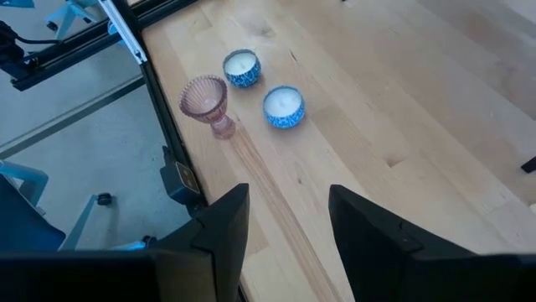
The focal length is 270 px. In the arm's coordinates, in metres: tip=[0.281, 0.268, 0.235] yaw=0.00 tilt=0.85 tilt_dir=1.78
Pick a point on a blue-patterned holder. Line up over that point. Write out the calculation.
Blue-patterned holder: at (244, 80)
Spot straight below the gripper: (324, 256)
Gap right in the picture ≈ -0.103 m
Gap up in the picture ≈ 0.270 m
Picture right, in the arm's axes = (cos(yaw), sin(yaw)) = (cos(0.00), sin(0.00)) = (1.000, 0.000)
Picture up, in the arm's axes = (-sin(yaw), cos(yaw)) = (0.000, 1.000)
Move = gap right · picture right + gap up · picture up = -0.103 · (1.000, 0.000) + 0.270 · (0.000, 1.000) = (-0.103, 0.270) m
Target = tip + move = (0.281, 0.268) + (-0.103, 0.270) = (0.178, 0.538) m
Length of the move = √((-0.103)² + 0.270²) = 0.289 m
Lined up before moving (within 0.02 m)? 0.289 ≥ 0.02, so no
